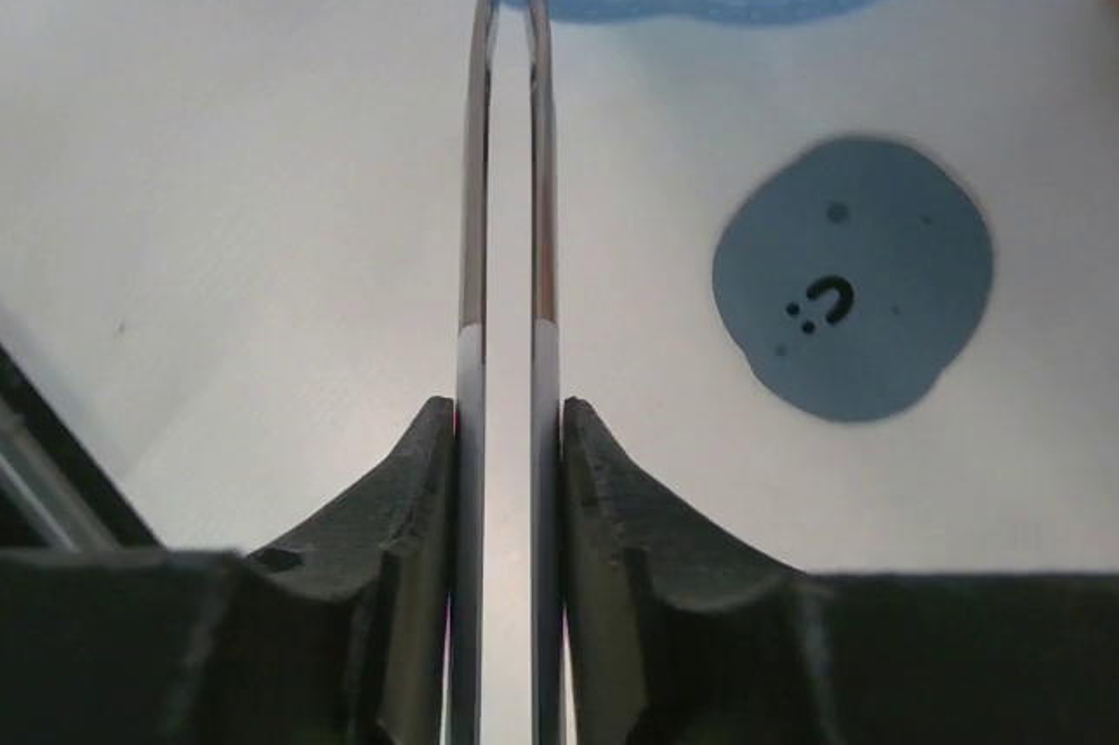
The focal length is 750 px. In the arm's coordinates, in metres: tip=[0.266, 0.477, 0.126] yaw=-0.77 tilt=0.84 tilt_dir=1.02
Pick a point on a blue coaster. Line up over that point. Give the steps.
Blue coaster: at (852, 276)
Where the gripper would land: (592, 350)
Error right in the image ≈ 0.084 m
Error up in the image ≈ 0.026 m
Image right, in the arm's axes = (cos(yaw), sin(yaw)) = (cos(-0.77), sin(-0.77)) = (0.718, -0.696)
Image up, in the arm's axes = (-sin(yaw), cos(yaw)) = (0.696, 0.718)
Move = error right × image right + error up × image up = 0.084 × (0.718, -0.696) + 0.026 × (0.696, 0.718) = (0.078, -0.040) m
Target = tip + move = (0.266, 0.477) + (0.078, -0.040) = (0.344, 0.437) m
Length of the move = √(0.078² + (-0.040)²) = 0.088 m
Already lined up (within 0.02 m)? 0.088 ≥ 0.02, so no
